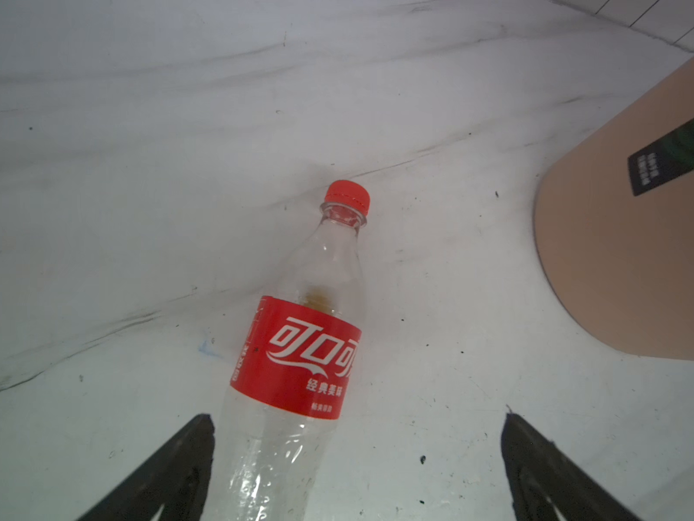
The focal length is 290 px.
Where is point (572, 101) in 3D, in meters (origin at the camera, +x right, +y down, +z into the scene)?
(0.239, -0.158, 0.312)

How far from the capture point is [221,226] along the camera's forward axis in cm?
20.1

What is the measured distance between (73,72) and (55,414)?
0.688ft

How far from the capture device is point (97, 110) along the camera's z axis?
20.0 cm

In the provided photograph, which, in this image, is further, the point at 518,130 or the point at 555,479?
the point at 518,130

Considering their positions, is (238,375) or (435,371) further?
(435,371)

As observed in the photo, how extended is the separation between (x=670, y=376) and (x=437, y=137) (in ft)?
0.94

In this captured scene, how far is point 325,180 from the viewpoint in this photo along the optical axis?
0.23 m

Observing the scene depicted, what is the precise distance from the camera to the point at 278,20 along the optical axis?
249 millimetres

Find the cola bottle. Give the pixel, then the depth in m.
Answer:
(293, 360), 0.143 m

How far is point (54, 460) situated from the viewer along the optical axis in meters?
0.15

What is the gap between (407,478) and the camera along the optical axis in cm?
19.3

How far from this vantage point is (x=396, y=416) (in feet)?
0.65

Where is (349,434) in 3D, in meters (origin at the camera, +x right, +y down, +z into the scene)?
(0.001, 0.106, 0.190)

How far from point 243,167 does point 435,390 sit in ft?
0.67

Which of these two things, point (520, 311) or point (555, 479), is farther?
point (520, 311)

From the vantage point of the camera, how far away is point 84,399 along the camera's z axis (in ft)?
0.54

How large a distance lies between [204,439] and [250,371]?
0.173 feet
